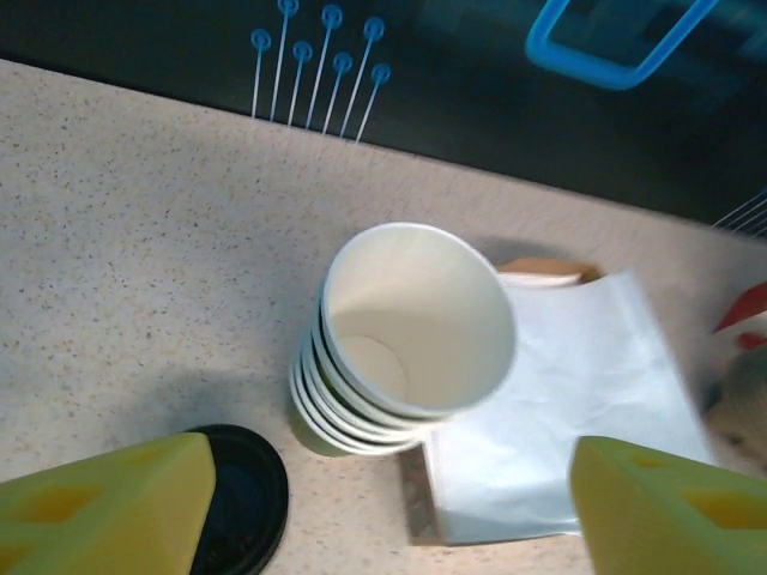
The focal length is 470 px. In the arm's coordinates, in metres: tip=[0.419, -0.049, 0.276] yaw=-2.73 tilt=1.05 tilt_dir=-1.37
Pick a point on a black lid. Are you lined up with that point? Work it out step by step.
Black lid: at (241, 536)
Going straight down, the gripper lands at: (267, 526)
Error right in the picture ≈ -0.013 m
Error up in the picture ≈ -0.004 m
Picture right, in the arm's axes = (cos(yaw), sin(yaw)) = (cos(-2.73), sin(-2.73)) = (-0.916, -0.400)
Picture up, in the arm's axes = (-sin(yaw), cos(yaw)) = (0.400, -0.916)
Move = error right · picture right + error up · picture up = -0.013 · (-0.916, -0.400) + (-0.004) · (0.400, -0.916) = (0.010, 0.009) m
Goal = tip + move = (0.419, -0.049) + (0.010, 0.009) = (0.429, -0.040) m
Length of the move = √(0.010² + 0.009²) = 0.013 m
Lined up (within 0.02 m)? 0.013 < 0.02, so yes
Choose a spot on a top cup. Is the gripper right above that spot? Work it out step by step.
Top cup: at (427, 344)
Going straight down, the gripper lands at: (267, 526)
Error right in the picture ≈ 0.067 m
Error up in the picture ≈ 0.089 m
Picture right, in the arm's axes = (cos(yaw), sin(yaw)) = (cos(-2.73), sin(-2.73)) = (-0.916, -0.400)
Picture up, in the arm's axes = (-sin(yaw), cos(yaw)) = (0.400, -0.916)
Move = error right · picture right + error up · picture up = 0.067 · (-0.916, -0.400) + 0.089 · (0.400, -0.916) = (-0.026, -0.108) m
Goal = tip + move = (0.419, -0.049) + (-0.026, -0.108) = (0.393, -0.157) m
Length of the move = √((-0.026)² + (-0.108)²) = 0.111 m
Lined up (within 0.02 m)? 0.111 ≥ 0.02, so no
